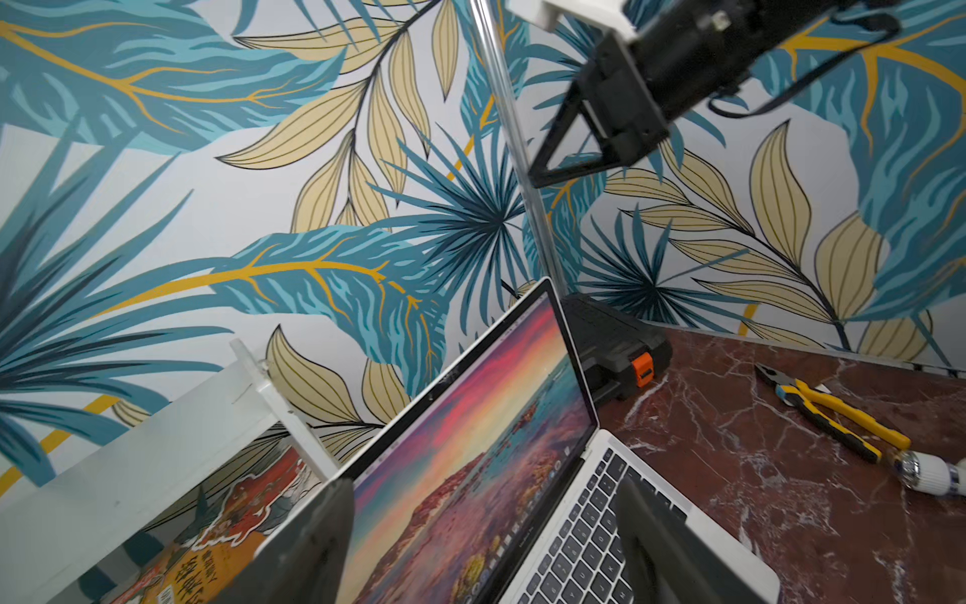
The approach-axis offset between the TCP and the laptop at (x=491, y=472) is 5.8 in.
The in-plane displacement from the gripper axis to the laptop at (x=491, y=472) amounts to 0.3 in to the right and 7.2 in down.
